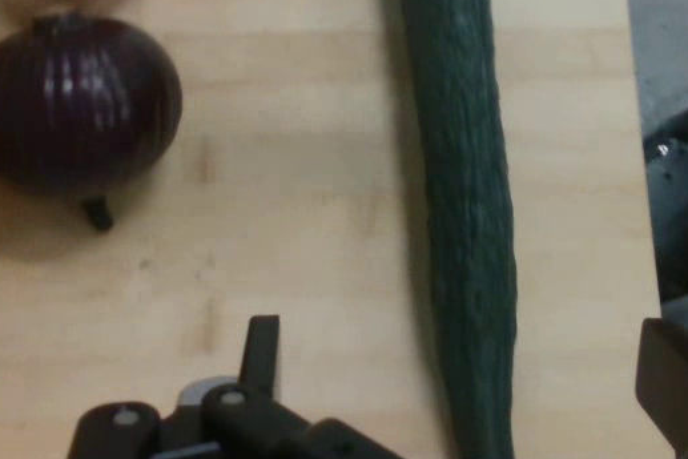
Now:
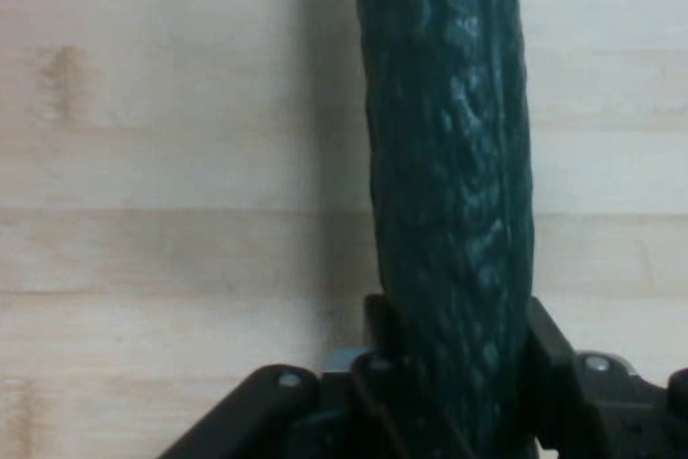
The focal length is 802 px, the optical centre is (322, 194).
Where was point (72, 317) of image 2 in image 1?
[231, 97]
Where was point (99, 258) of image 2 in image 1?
[247, 62]
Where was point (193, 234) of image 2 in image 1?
[305, 46]
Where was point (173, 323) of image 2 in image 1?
[295, 100]
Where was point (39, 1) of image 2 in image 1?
out of view
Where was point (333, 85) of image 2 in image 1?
out of view
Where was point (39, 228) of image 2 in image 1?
[209, 44]
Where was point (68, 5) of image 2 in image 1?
out of view
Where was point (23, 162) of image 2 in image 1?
[198, 5]
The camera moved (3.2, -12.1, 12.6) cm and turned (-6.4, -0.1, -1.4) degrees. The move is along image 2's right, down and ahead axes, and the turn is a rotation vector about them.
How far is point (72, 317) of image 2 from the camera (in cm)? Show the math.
Match in image 1: (231, 97)
Lens distortion: small
With the camera's turn undone = (231, 97) rotated by (6.4, 0.1, 1.4) degrees = (234, 2)
Shift in y = 2 − 317 = -315 px
Pixels from centre = 2 − 194 = -192 px
Depth = (focal length × move down − pixels from centre × move ahead) ÷ shift = (802 × (-12.1) − (-192) × 12.6) ÷ (-315) = (-9704.2 − (-2419.2)) ÷ (-315) = -7285 ÷ (-315) = 23.1 cm
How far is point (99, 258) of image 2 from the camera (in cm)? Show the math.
Match in image 1: (247, 62)
Lens distortion: small
With the camera's turn undone = (247, 62) rotated by (6.4, 0.1, 1.4) degrees = (251, -34)
Shift in y = -34 − 258 = -292 px
Pixels from centre = -34 − 194 = -228 px
Depth = (focal length × move down − pixels from centre × move ahead) ÷ shift = (802 × (-12.1) − (-228) × 12.6) ÷ (-292) = (-9704.2 − (-2872.8)) ÷ (-292) = -6831.4 ÷ (-292) = 23.4 cm
